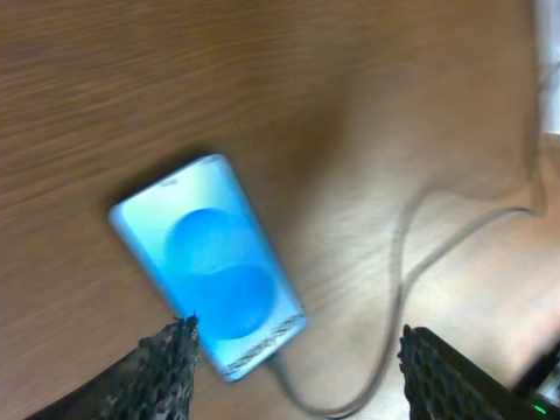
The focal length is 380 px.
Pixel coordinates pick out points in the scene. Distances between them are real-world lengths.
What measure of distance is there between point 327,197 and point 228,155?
0.293ft

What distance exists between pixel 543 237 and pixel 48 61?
565 mm

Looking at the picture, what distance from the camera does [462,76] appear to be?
1.163 feet

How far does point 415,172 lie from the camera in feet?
1.133

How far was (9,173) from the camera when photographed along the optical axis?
0.204 metres

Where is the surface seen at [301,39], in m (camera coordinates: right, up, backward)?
(0.016, 0.121, -0.268)

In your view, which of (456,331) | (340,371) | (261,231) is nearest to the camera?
(261,231)

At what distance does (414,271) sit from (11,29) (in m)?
0.351

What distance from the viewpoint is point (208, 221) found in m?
0.249

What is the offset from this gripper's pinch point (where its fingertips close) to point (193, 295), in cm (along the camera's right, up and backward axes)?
(-6.2, -2.3, -15.8)

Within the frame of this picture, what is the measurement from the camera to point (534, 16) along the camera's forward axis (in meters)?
0.395

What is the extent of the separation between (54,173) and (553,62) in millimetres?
505

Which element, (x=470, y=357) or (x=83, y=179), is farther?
(x=470, y=357)

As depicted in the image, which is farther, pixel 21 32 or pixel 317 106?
pixel 317 106

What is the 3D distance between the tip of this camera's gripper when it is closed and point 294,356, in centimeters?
23.6

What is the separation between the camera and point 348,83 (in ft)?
0.961

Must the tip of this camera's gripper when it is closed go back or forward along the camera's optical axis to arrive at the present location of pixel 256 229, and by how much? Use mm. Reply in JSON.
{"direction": "forward", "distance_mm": 171}

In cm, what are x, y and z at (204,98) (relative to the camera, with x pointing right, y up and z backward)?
(-4.7, 7.1, -24.4)

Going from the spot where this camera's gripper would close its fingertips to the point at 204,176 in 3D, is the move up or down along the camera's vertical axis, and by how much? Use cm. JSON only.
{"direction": "up", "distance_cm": 5.5}

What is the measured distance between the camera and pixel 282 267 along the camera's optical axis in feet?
0.963

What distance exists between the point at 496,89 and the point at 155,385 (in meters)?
0.430

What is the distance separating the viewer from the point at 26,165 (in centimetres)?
20.7

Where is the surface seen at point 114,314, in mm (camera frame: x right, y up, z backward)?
(-101, -65, -241)

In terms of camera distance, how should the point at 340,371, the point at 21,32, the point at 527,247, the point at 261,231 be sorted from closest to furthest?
1. the point at 21,32
2. the point at 261,231
3. the point at 340,371
4. the point at 527,247

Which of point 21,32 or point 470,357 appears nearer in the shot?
point 21,32

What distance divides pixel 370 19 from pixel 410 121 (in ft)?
0.305

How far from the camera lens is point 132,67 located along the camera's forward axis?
222 millimetres
